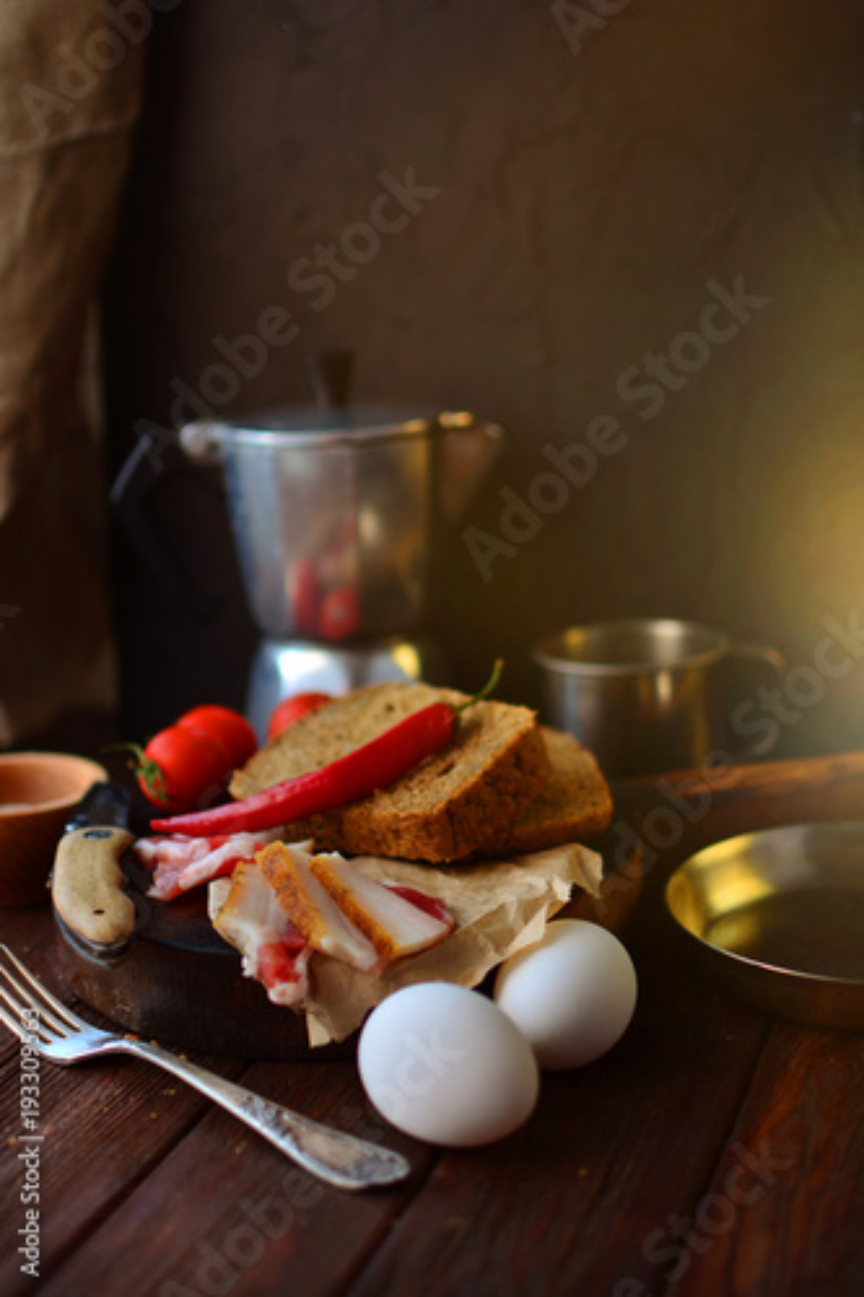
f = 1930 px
Query: how long is the metal mug
No need to be exact. Say it as you would aloud.
Result: Ninety-eight millimetres
Query: Is the width of the white egg at column 447, row 1064 above 20 millimetres? (yes/no)
Result: Yes
Query: To pick up the metal mug, how wide is it across? No need to be exact. Say it as you would aloud.
Result: Sixty-five millimetres
Query: For the slice of bacon at column 195, row 859 and the metal mug, whose distance to the camera is larger?
Result: The metal mug
